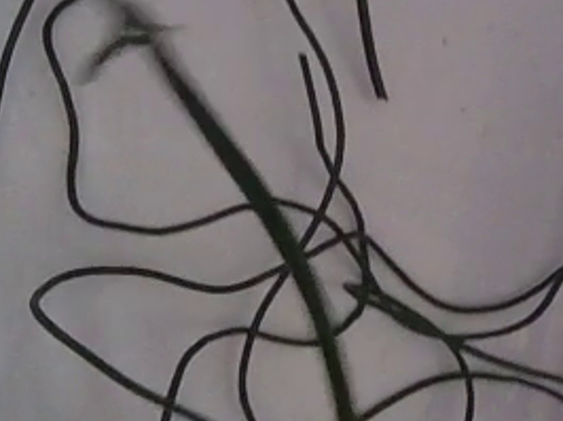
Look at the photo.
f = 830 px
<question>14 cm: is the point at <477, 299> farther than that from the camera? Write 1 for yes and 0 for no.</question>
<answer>1</answer>
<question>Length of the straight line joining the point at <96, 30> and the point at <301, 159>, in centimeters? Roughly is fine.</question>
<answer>Somewhere around 6 cm.</answer>
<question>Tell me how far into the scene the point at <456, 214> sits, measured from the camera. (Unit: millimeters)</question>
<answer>It's roughly 211 mm from the lens.</answer>
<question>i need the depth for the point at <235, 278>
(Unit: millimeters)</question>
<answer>It's 198 mm away.</answer>
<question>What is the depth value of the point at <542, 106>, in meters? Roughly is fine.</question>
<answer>Approximately 0.22 m.</answer>
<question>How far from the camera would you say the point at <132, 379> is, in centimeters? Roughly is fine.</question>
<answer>19 cm from the camera.</answer>
